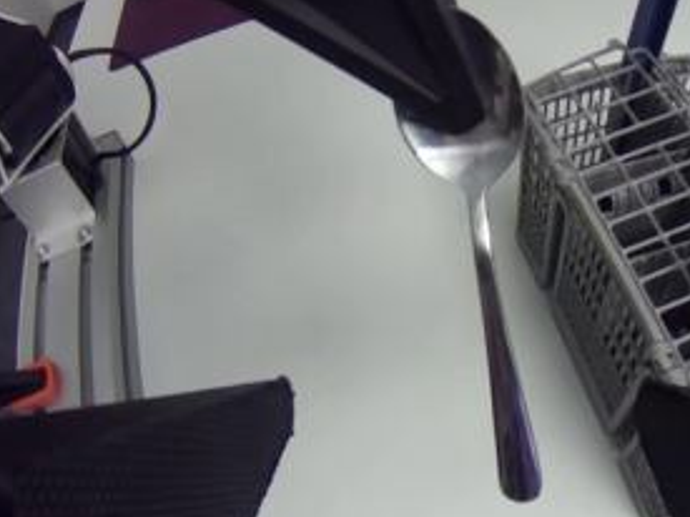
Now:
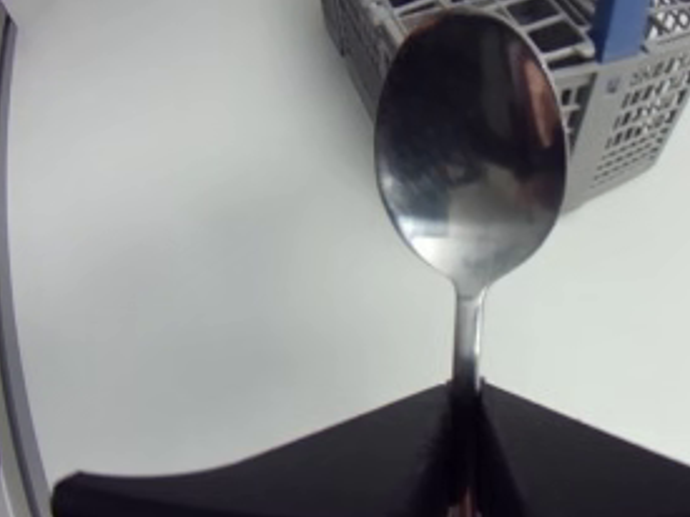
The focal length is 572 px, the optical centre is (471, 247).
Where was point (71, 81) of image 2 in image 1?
[211, 258]
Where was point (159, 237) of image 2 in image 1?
[347, 494]
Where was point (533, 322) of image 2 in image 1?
out of view
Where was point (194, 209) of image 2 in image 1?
[387, 467]
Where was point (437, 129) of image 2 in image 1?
moved
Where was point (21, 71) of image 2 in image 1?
[144, 225]
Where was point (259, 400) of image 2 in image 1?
out of view
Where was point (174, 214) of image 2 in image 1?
[363, 470]
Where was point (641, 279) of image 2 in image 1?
out of view
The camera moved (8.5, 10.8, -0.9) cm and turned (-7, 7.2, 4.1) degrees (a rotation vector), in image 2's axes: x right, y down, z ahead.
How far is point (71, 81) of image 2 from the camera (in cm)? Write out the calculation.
Same point in image 1: (211, 258)
Lens distortion: too large to triangulate
Depth by eye ≈ 35.1 cm
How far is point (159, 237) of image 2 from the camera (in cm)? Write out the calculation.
Same point in image 1: (347, 494)
Lens distortion: too large to triangulate
Depth by eye ≈ 29.1 cm
